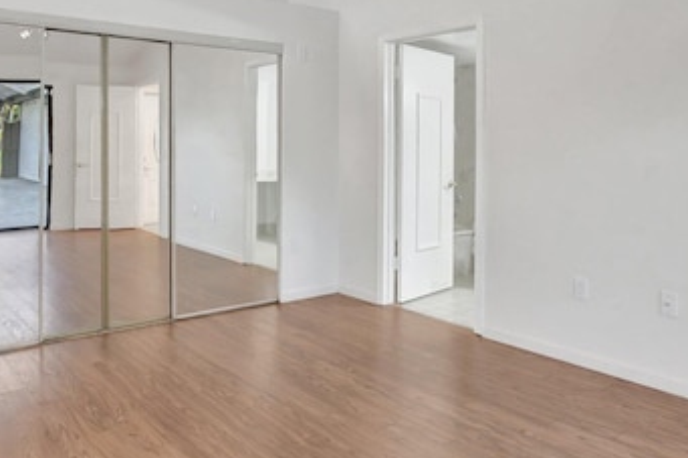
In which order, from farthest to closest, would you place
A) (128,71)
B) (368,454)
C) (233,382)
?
(128,71) > (233,382) > (368,454)

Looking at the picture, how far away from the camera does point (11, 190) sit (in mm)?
3775

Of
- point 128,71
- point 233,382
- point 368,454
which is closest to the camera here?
point 368,454

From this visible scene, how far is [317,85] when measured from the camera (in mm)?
5021

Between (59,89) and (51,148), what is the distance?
40 cm

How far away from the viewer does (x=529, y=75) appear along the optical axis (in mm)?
3884

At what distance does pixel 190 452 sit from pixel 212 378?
2.69 ft

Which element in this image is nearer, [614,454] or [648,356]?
[614,454]

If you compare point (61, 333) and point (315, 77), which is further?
point (315, 77)

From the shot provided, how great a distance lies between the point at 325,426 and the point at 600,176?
2.13m

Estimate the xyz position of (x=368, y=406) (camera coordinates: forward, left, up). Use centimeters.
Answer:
(314, -10, -87)

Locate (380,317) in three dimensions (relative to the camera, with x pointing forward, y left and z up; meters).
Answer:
(4.70, -0.25, -0.65)

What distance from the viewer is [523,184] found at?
4.00 meters

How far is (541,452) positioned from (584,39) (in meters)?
2.30

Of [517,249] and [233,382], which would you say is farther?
[517,249]

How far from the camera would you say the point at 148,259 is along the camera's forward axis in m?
4.33

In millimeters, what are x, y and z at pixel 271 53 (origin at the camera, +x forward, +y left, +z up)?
(4688, 599, 1435)

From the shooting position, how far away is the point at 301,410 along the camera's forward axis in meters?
3.05

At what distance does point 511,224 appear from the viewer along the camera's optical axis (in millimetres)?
4091

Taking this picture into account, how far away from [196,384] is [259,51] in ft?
8.62

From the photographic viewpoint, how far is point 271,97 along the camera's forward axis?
4796 mm

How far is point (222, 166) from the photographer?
462 cm

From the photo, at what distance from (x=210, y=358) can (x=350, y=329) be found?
1.09m
